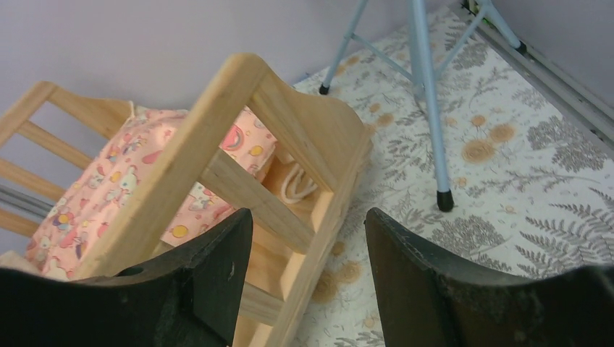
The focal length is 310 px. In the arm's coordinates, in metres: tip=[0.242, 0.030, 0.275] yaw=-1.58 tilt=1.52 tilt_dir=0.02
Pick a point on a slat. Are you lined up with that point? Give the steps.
Slat: pixel (226, 180)
Going straight down, the gripper lands at: (420, 323)
Error right in the image ≈ -0.076 m
Error up in the image ≈ 0.057 m
Image right, in the arm's axes = (cos(yaw), sin(yaw)) = (cos(-1.58), sin(-1.58)) = (-0.009, -1.000)
Image up, in the arm's axes = (-sin(yaw), cos(yaw)) = (1.000, -0.009)
Move = error right × image right + error up × image up = -0.076 × (-0.009, -1.000) + 0.057 × (1.000, -0.009) = (0.058, 0.075) m
New position = tip + move = (0.242, 0.030) + (0.058, 0.075) = (0.300, 0.105) m
Length of the move = √(0.058² + 0.075²) = 0.095 m
Lined up (within 0.02 m)? 0.095 ≥ 0.02, so no
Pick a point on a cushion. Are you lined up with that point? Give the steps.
Cushion: pixel (84, 212)
Going straight down, the gripper lands at: (420, 323)
Error right in the image ≈ -0.321 m
Error up in the image ≈ 0.108 m
Image right, in the arm's axes = (cos(yaw), sin(yaw)) = (cos(-1.58), sin(-1.58)) = (-0.009, -1.000)
Image up, in the arm's axes = (-sin(yaw), cos(yaw)) = (1.000, -0.009)
Move = error right × image right + error up × image up = -0.321 × (-0.009, -1.000) + 0.108 × (1.000, -0.009) = (0.111, 0.320) m
New position = tip + move = (0.242, 0.030) + (0.111, 0.320) = (0.353, 0.350) m
Length of the move = √(0.111² + 0.320²) = 0.339 m
Lined up (within 0.02 m)? 0.339 ≥ 0.02, so no
